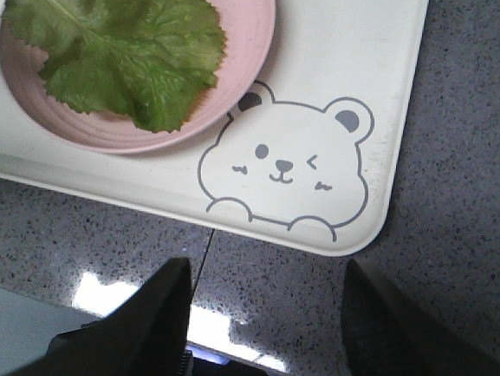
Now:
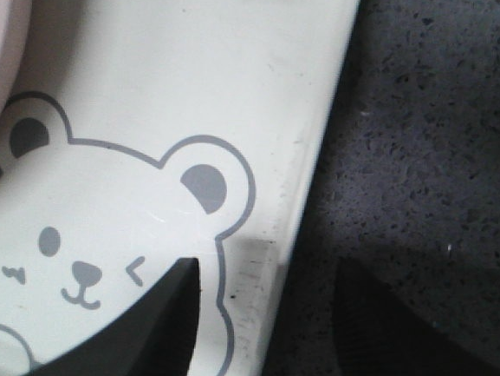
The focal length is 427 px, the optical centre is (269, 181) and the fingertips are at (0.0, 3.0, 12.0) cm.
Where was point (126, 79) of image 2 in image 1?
[304, 73]
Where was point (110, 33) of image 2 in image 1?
[295, 53]
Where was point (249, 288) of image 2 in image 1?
[375, 165]
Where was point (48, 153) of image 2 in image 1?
[260, 108]
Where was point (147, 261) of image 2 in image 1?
[319, 157]
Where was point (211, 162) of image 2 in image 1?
[351, 109]
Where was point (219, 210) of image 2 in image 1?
[356, 130]
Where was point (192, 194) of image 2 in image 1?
[341, 123]
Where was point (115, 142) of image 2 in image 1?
[299, 102]
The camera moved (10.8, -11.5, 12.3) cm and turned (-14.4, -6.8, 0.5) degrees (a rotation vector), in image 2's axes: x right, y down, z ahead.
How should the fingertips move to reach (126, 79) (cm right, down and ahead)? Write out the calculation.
In image 1: (304, 73)
Lens distortion: small
Corrected for the turn = (304, 73) rotated by (14.4, 6.8, -0.5) degrees = (361, -56)
Shift in x = 361 - 126 = 235 px
Pixels from centre = 361 - 269 = 92 px
Depth = (focal length * move right - pixels from centre * move ahead) / shift = (427 * 10.8 - 92 * 12.3) / 235 = (4611.6 - 1131.6) / 235 = 3480 / 235 = 14.8 cm
Right of the camera = (x - centre x) * depth / focal length = (126 - 269) * 14.8 / 427 = -5.0 cm
Down from the camera = (y - centre y) * depth / focal length = (79 - 181) * 14.8 / 427 = -3.5 cm
Offset = (right, down, depth) - fingertips = (-5.0, -3.5, 14.8) - (0.0, 3.0, 12.0) = (-5.0, -6.5, 2.8) cm
Between the fingers? no
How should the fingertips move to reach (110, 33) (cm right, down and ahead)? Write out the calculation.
In image 1: (295, 53)
Lens distortion: small
Corrected for the turn = (295, 53) rotated by (14.4, 6.8, -0.5) degrees = (351, -80)
Shift in x = 351 - 110 = 241 px
Pixels from centre = 351 - 269 = 82 px
Depth = (focal length * move right - pixels from centre * move ahead) / shift = (427 * 10.8 - 82 * 12.3) / 241 = (4611.6 - 1008.6) / 241 = 3603 / 241 = 15.0 cm
Right of the camera = (x - centre x) * depth / focal length = (110 - 269) * 15.0 / 427 = -5.6 cm
Down from the camera = (y - centre y) * depth / focal length = (33 - 181) * 15.0 / 427 = -5.2 cm
Offset = (right, down, depth) - fingertips = (-5.6, -5.2, 15.0) - (0.0, 3.0, 12.0) = (-5.6, -8.2, 3.0) cm
Between the fingers? no
